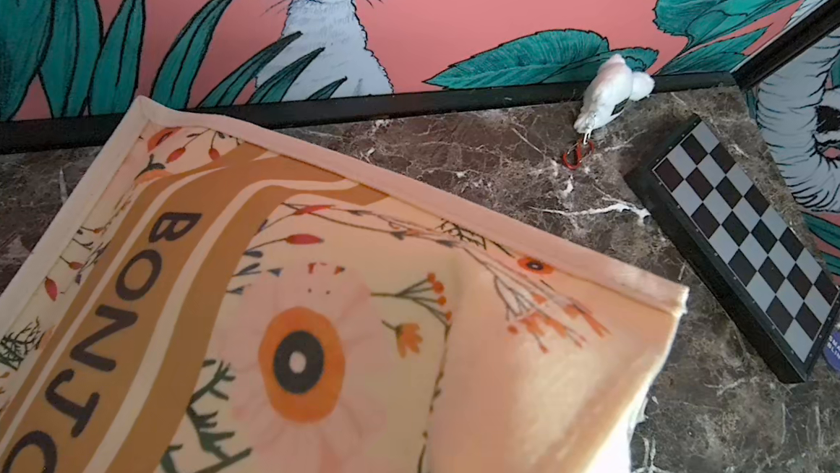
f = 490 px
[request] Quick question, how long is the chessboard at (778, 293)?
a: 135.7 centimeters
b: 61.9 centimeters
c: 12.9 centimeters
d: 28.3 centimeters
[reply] d
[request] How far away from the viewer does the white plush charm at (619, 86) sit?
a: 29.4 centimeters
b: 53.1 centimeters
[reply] b
